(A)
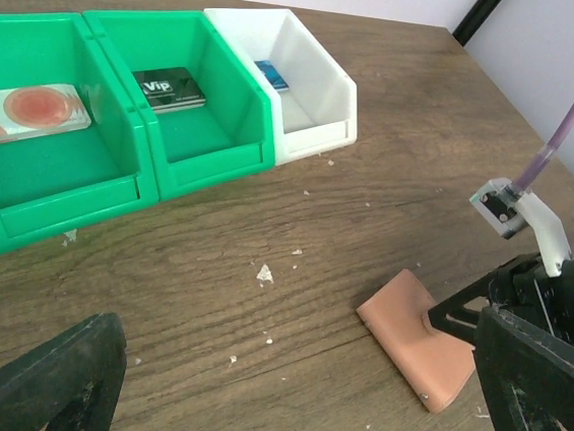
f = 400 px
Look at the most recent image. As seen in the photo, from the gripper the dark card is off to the left.
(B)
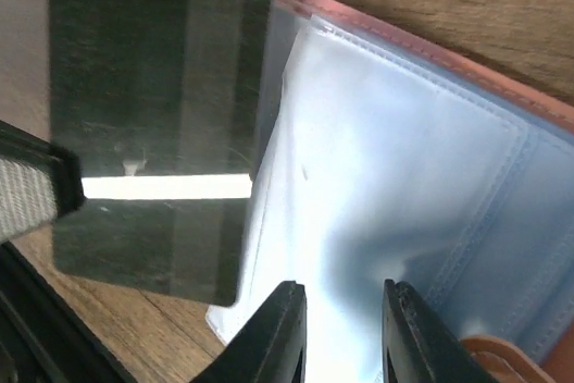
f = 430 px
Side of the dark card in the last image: left.
